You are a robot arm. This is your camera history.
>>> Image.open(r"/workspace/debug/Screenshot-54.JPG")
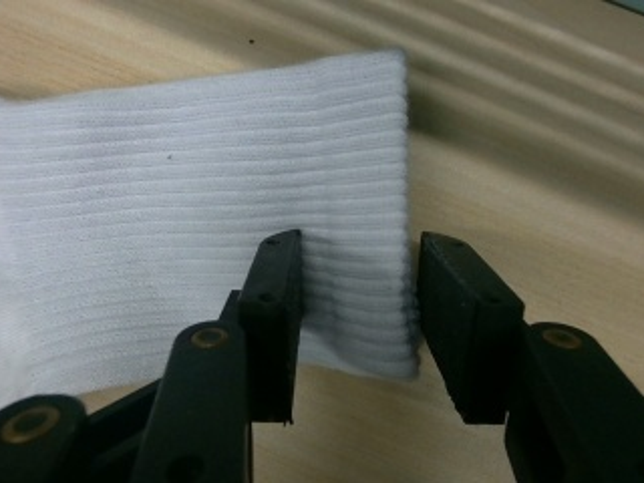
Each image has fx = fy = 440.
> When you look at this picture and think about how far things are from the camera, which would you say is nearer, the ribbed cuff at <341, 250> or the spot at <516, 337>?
the spot at <516, 337>
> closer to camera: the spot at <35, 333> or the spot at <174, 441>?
the spot at <174, 441>
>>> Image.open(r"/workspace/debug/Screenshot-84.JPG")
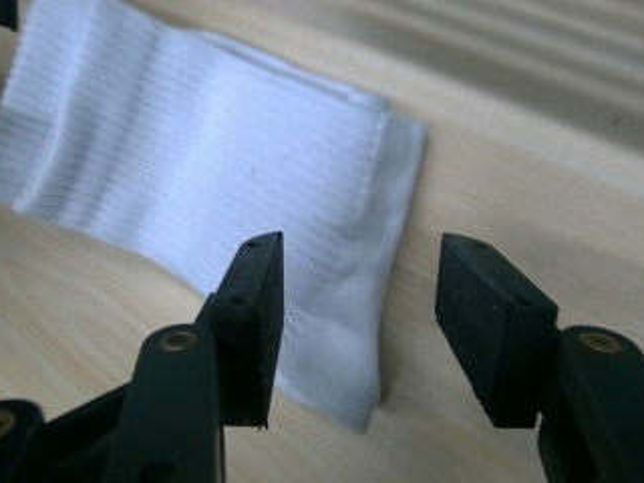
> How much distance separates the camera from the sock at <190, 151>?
15.5 centimetres
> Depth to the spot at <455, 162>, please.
13.3 centimetres
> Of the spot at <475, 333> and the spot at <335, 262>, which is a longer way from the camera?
the spot at <335, 262>
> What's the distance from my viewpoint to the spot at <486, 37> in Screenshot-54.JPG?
10.8 centimetres
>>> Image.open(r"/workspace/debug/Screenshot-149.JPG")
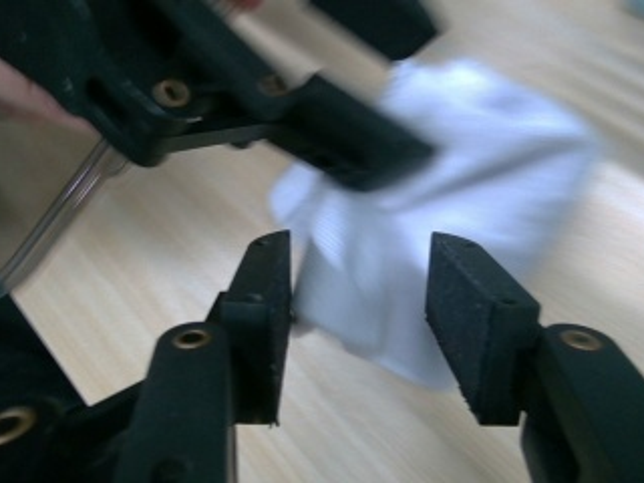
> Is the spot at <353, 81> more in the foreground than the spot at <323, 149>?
no
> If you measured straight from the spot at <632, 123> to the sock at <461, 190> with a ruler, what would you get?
7.8 centimetres
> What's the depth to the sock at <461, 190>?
11.1 centimetres
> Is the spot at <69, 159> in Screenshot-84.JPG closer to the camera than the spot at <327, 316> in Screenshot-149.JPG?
no
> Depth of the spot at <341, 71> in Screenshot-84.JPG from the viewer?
14.6 centimetres
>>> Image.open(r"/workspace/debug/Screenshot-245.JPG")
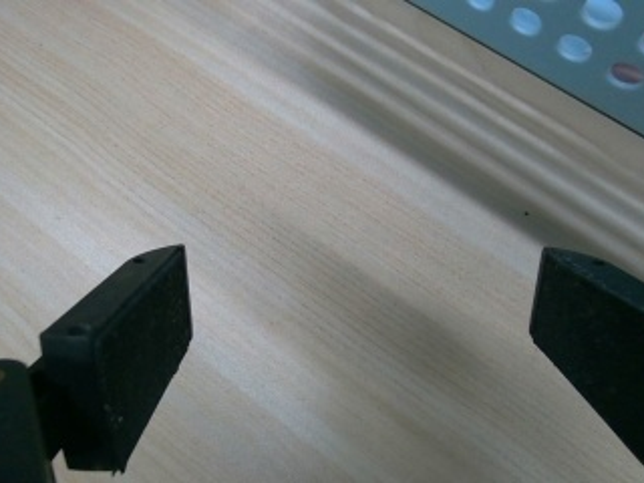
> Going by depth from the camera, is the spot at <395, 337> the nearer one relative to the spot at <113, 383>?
no
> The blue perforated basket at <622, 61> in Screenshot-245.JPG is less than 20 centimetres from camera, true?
yes
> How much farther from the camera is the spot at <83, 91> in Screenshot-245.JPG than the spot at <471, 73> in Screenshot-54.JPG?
5.5 centimetres
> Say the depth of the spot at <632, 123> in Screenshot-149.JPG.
14.2 centimetres
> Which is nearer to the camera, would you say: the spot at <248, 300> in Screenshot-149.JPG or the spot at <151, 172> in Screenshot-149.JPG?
the spot at <248, 300> in Screenshot-149.JPG
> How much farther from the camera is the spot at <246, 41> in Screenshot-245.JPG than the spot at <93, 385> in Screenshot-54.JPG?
4.9 centimetres
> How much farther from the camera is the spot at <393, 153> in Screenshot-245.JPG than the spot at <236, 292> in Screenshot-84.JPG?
7.1 centimetres
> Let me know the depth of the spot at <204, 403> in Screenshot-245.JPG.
14.4 centimetres
